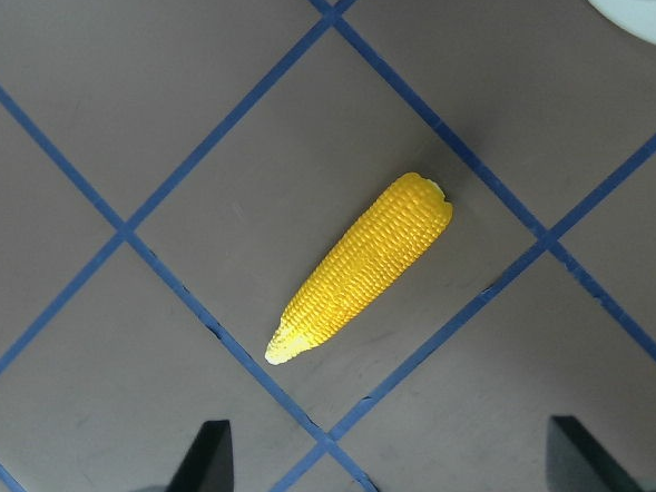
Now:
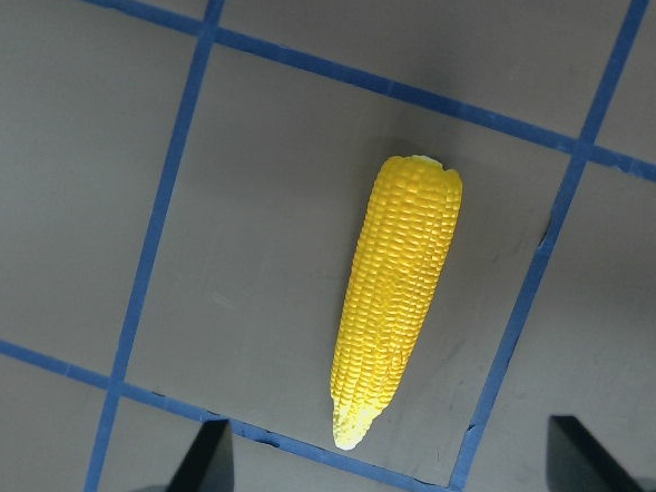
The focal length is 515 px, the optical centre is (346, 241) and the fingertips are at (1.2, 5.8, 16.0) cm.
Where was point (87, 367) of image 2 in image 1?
[112, 207]
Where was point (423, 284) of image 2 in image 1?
[388, 271]
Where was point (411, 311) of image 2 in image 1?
[370, 285]
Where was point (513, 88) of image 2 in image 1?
[523, 171]
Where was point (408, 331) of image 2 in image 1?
[360, 298]
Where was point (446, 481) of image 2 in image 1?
[327, 428]
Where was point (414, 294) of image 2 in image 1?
[378, 274]
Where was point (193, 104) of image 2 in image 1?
[294, 60]
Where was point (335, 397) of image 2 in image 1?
[284, 320]
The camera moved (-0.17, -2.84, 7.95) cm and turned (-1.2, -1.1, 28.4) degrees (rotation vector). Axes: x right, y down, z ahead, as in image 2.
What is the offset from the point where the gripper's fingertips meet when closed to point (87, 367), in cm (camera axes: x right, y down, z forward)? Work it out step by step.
Match in image 1: (112, 207)
Lens distortion: small
Without the rotation = (112, 207) rotated by (1.2, 1.1, -28.4) degrees = (133, 309)
Shift in y = 309 - 367 = -58 px
Pixels from centre = 309 - 241 = 68 px
Depth = (focal length * move down - pixels from centre * move ahead) / shift = (515 * (-2.84) - 68 * 7.95) / (-58) = (-1462.6 - 540.6) / (-58) = -2003.2 / (-58) = 34.5 cm
Right of the camera = (x - centre x) * depth / focal length = (87 - 346) * 34.5 / 515 = -17.4 cm
Down from the camera = (y - centre y) * depth / focal length = (367 - 241) * 34.5 / 515 = 8.4 cm
From the fingertips = (right, down, depth) - fingertips = (-17.4, 8.4, 34.5) - (1.2, 5.8, 16.0) = (-18.6, 2.6, 18.5) cm
Between the fingers? no
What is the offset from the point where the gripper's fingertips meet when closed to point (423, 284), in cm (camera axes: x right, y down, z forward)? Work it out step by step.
Match in image 1: (388, 271)
Lens distortion: small
Without the rotation = (388, 271) rotated by (1.2, 1.1, -28.4) degrees = (404, 235)
Shift in y = 235 - 284 = -49 px
Pixels from centre = 235 - 241 = -6 px
Depth = (focal length * move down - pixels from centre * move ahead) / shift = (515 * (-2.84) - (-6) * 7.95) / (-49) = (-1462.6 - (-47.7)) / (-49) = -1414.9 / (-49) = 28.9 cm
Right of the camera = (x - centre x) * depth / focal length = (423 - 346) * 28.9 / 515 = 4.3 cm
Down from the camera = (y - centre y) * depth / focal length = (284 - 241) * 28.9 / 515 = 2.4 cm
From the fingertips = (right, down, depth) - fingertips = (4.3, 2.4, 28.9) - (1.2, 5.8, 16.0) = (3.1, -3.4, 12.9) cm
Between the fingers? no
